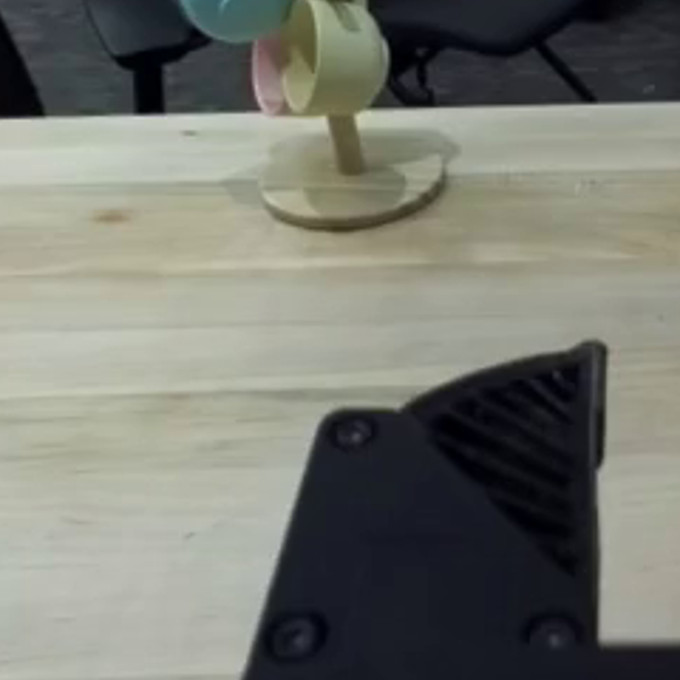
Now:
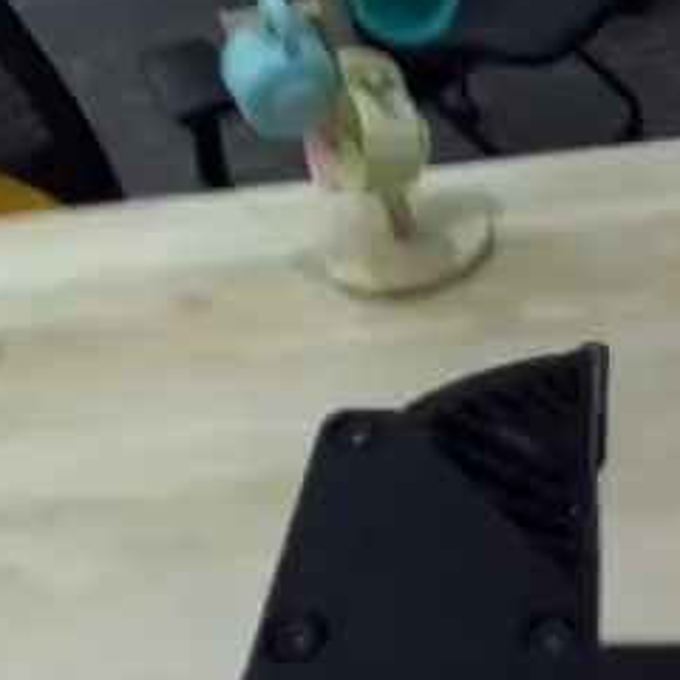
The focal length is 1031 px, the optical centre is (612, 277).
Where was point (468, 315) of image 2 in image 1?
[413, 253]
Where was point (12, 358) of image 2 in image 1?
out of view
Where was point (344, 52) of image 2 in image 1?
out of view
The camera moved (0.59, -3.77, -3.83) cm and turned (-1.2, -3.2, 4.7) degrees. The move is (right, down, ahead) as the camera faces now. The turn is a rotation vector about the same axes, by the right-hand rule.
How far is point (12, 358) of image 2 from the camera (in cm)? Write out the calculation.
In image 1: out of view, so can't triangulate
Estimated depth ~ 59.0 cm
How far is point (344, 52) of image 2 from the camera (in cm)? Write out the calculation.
In image 1: out of view, so can't triangulate
Estimated depth ~ 54.6 cm
